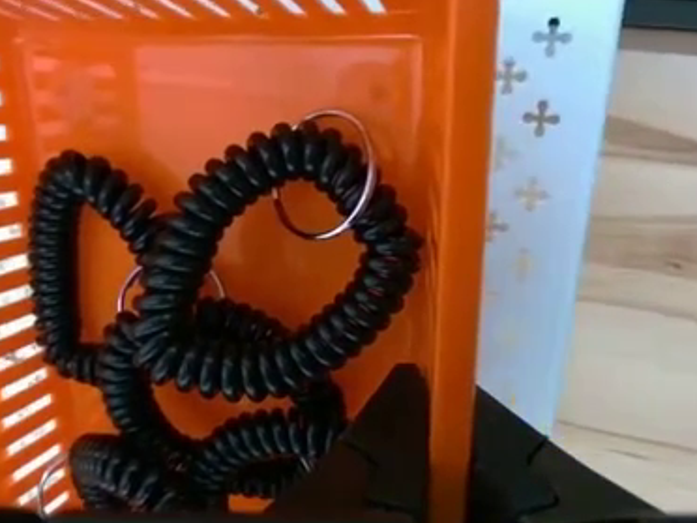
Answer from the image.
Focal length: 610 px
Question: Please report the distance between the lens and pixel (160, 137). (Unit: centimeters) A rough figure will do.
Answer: Maybe 17 cm.

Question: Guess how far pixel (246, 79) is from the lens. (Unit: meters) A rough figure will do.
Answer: About 0.16 m from the camera.

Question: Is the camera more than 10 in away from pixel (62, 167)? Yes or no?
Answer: No.

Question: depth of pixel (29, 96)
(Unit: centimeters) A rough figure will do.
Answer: About 18 cm from the camera.

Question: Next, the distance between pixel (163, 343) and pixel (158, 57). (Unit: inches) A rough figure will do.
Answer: Estimated: 3 in.

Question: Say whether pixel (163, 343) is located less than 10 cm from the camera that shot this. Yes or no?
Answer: No.

